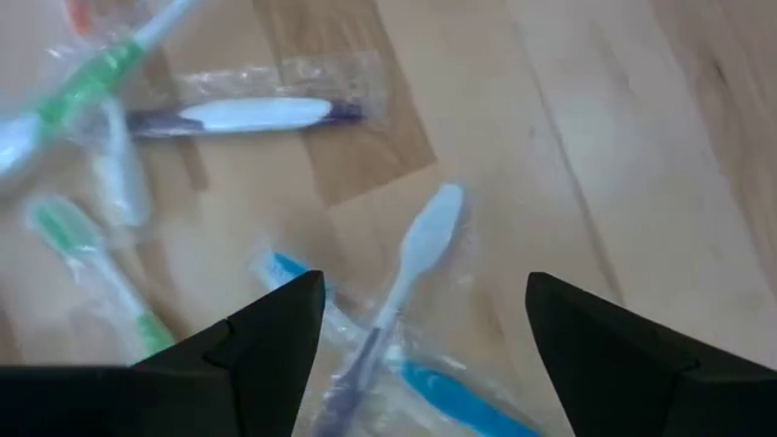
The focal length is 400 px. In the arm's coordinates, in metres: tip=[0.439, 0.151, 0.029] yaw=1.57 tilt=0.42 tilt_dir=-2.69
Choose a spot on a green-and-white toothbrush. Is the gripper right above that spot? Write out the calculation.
Green-and-white toothbrush: at (39, 125)
Going straight down, the gripper lands at: (435, 271)
Error right in the picture ~ -0.157 m
Error up in the picture ~ 0.057 m
Picture right, in the arm's axes = (cos(yaw), sin(yaw)) = (cos(1.57), sin(1.57)) = (0.001, 1.000)
Picture up, in the arm's axes = (-sin(yaw), cos(yaw)) = (-1.000, 0.001)
Move = error right * picture right + error up * picture up = -0.157 * (0.001, 1.000) + 0.057 * (-1.000, 0.001) = (-0.057, -0.157) m
Goal = tip + move = (0.439, 0.151) + (-0.057, -0.157) = (0.382, -0.006) m
Length of the move = sqrt((-0.057)**2 + (-0.157)**2) = 0.167 m
Lined up (within 0.02 m)? 0.167 >= 0.02, so no
